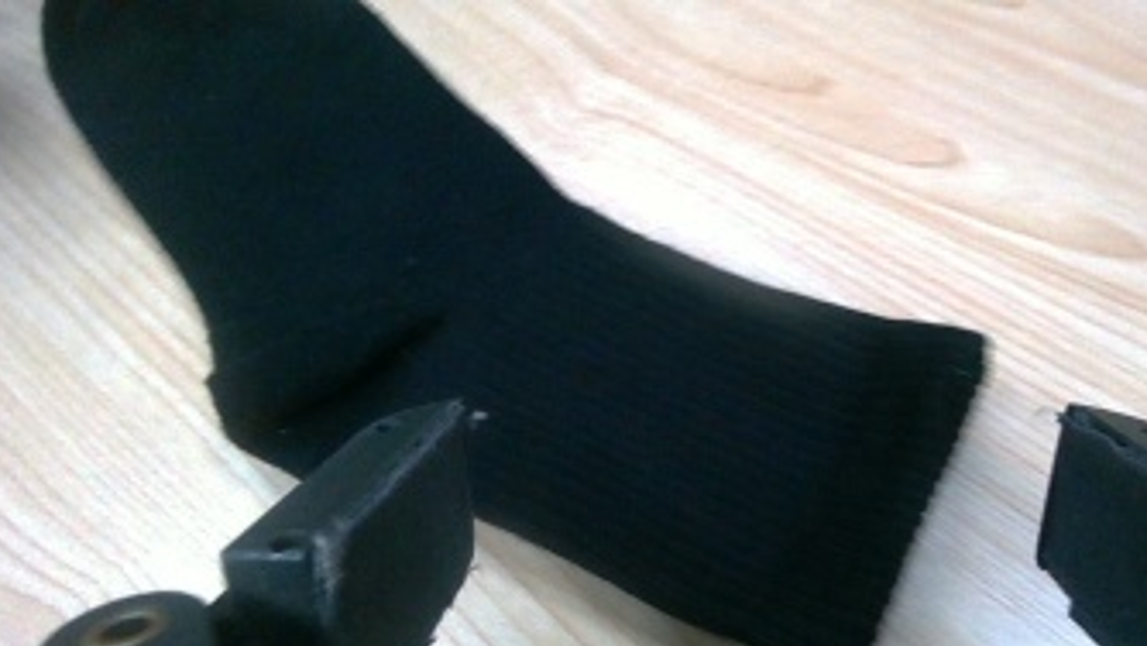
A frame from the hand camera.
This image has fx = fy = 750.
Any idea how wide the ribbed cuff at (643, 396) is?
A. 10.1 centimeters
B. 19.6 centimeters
A
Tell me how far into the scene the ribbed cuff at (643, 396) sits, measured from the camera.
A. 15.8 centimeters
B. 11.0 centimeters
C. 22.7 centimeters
A
